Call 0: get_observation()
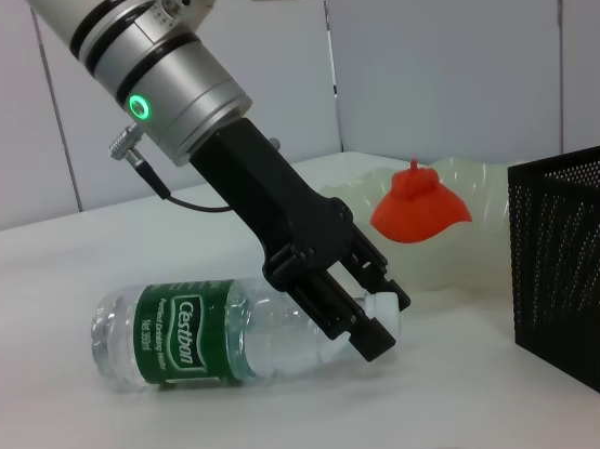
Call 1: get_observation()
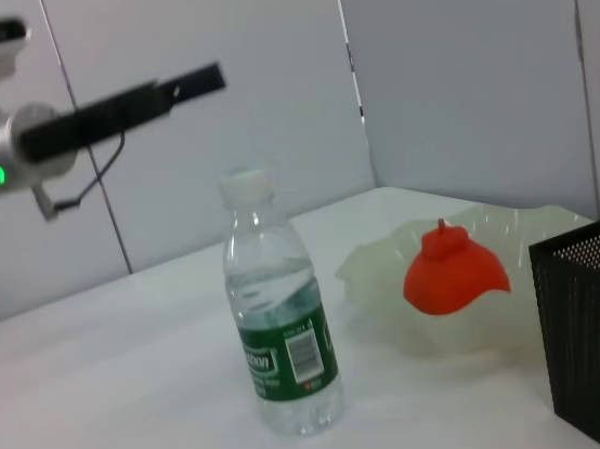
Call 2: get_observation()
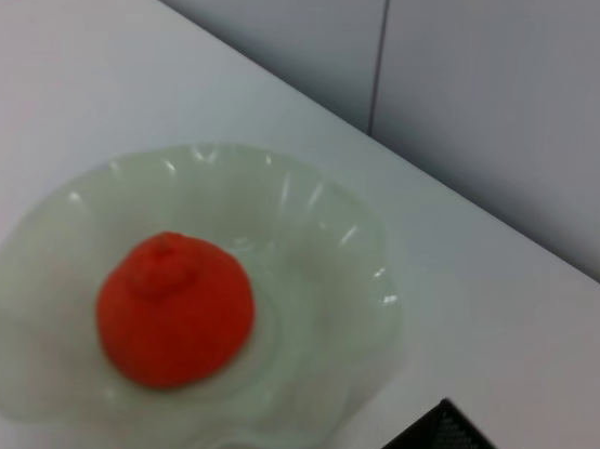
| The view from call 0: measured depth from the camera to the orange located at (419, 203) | 50.3 centimetres |
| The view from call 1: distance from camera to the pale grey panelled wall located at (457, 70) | 80.3 centimetres |
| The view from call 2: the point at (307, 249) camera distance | 42.3 centimetres |
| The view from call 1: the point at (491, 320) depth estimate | 45.8 centimetres |
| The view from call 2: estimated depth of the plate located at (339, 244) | 43.3 centimetres |
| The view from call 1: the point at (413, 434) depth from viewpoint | 41.2 centimetres |
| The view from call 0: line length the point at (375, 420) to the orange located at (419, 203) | 21.1 centimetres |
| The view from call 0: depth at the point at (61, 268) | 65.4 centimetres |
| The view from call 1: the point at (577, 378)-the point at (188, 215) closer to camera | The point at (577, 378) |
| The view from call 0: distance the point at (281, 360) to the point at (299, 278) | 6.9 centimetres |
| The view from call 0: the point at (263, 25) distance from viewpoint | 94.2 centimetres |
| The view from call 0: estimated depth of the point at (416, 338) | 41.5 centimetres |
